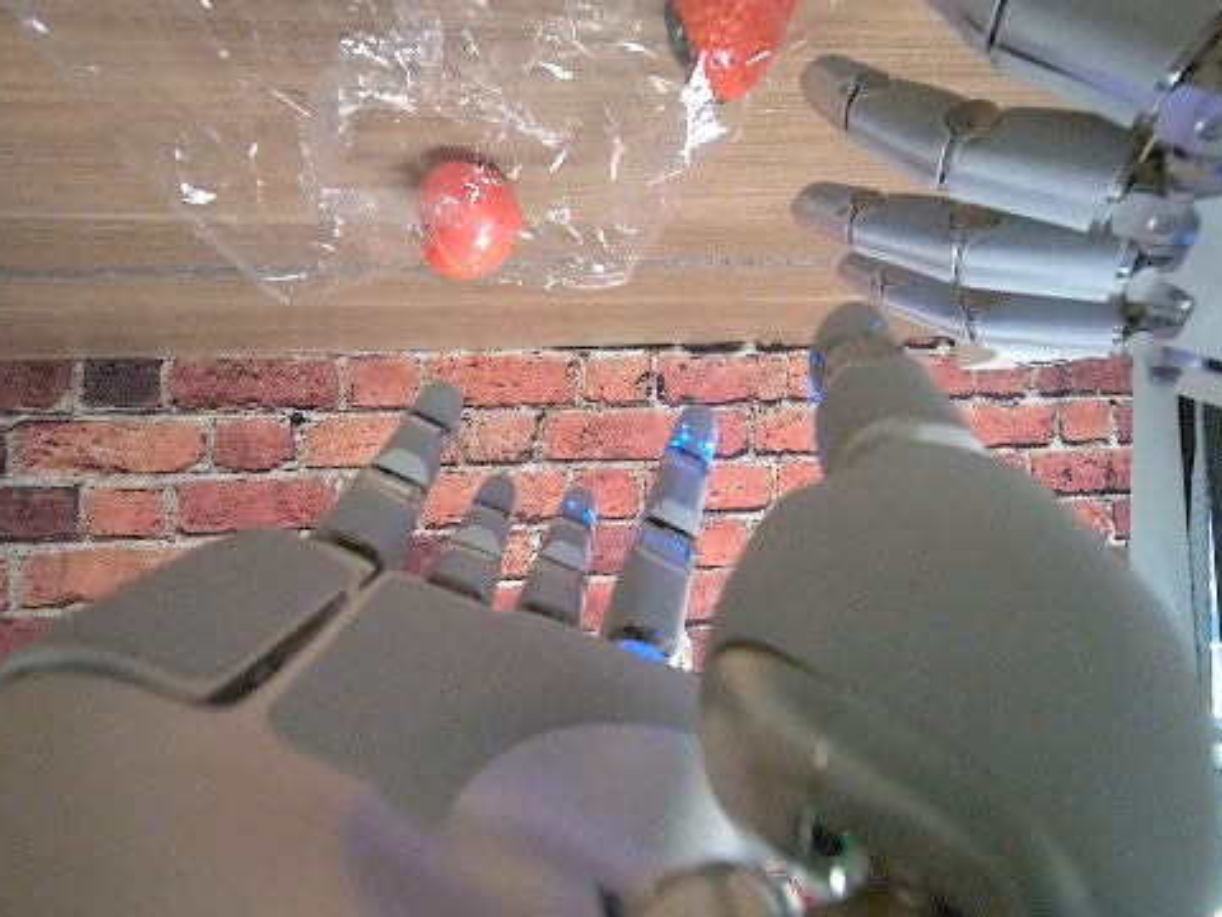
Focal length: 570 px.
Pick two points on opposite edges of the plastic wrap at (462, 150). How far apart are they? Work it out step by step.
Actual span: about 30.3 cm
Opposite edges: (126, 150), (706, 150)
Apparent span = 706 - 126 = 580 px
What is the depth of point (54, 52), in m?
0.227
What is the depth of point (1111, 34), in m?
0.117
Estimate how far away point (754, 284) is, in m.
0.538
